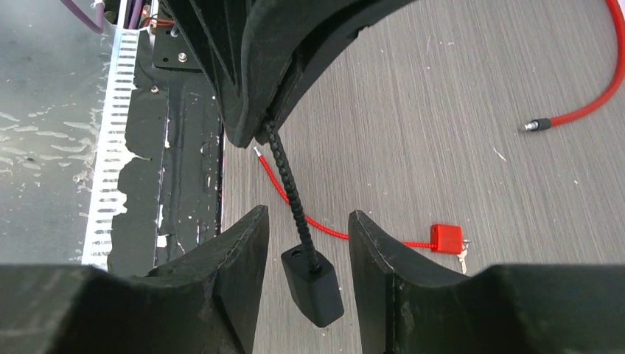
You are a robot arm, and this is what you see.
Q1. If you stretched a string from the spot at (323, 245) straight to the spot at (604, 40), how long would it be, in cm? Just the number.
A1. 63.1

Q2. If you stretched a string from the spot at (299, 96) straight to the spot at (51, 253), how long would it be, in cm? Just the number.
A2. 32.3

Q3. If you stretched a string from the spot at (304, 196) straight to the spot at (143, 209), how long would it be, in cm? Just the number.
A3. 17.4

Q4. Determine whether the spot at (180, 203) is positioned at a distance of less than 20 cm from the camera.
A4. No.

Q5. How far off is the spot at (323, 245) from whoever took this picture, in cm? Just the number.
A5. 36.1

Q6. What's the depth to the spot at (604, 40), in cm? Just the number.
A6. 56.1

